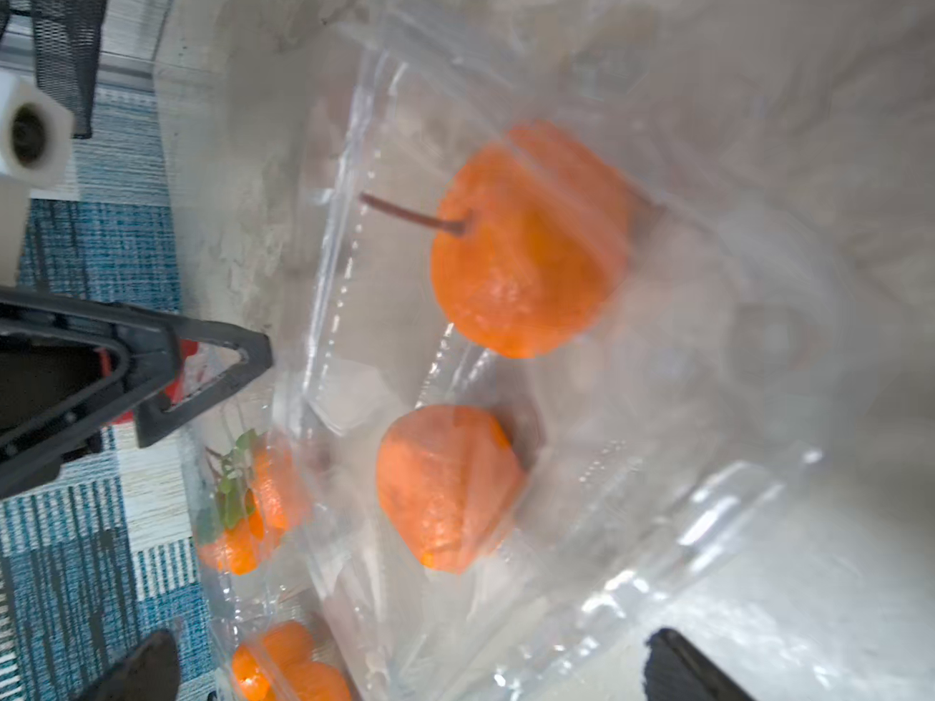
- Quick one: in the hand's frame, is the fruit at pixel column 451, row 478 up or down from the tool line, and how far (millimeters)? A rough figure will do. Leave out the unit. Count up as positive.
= -30
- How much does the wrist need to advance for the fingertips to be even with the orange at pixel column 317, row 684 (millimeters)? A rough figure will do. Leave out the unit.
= 146
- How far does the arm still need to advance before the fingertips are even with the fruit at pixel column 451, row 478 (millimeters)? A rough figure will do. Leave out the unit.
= 95
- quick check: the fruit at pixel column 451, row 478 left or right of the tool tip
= right
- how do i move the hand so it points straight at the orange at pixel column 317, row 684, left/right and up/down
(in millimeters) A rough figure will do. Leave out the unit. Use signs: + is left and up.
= [67, -231]
